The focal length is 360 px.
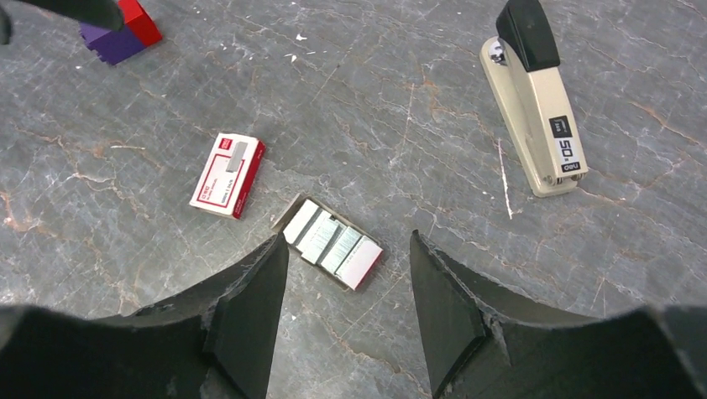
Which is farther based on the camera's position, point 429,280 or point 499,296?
point 429,280

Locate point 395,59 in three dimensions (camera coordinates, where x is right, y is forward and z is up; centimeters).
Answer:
(3.9, 33.6, 13.0)

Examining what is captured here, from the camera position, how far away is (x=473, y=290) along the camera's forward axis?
87mm

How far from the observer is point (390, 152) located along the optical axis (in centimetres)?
30.5

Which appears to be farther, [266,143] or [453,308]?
[266,143]

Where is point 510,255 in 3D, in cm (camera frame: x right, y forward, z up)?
(11.7, 26.9, -4.2)

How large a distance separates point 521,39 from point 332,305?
240 millimetres

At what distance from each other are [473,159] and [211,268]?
0.227 m

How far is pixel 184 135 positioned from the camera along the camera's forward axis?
1.070 ft

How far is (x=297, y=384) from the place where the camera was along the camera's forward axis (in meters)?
0.251

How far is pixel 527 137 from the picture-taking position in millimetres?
287

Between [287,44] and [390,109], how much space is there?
0.406ft

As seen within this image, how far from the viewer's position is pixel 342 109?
32.2 cm

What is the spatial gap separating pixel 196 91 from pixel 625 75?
385 mm

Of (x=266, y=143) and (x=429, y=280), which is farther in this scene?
(x=266, y=143)

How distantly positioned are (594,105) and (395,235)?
20.3 centimetres

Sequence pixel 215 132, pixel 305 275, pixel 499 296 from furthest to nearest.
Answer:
pixel 215 132, pixel 305 275, pixel 499 296

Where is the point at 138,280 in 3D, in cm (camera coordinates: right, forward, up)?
(-17.0, 28.4, -6.4)

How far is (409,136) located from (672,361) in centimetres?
28.5

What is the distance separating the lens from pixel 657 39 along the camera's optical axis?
0.321 meters

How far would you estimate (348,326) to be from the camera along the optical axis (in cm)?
26.1

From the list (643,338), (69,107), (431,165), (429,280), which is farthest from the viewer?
(69,107)

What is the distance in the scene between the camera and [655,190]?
0.908 ft
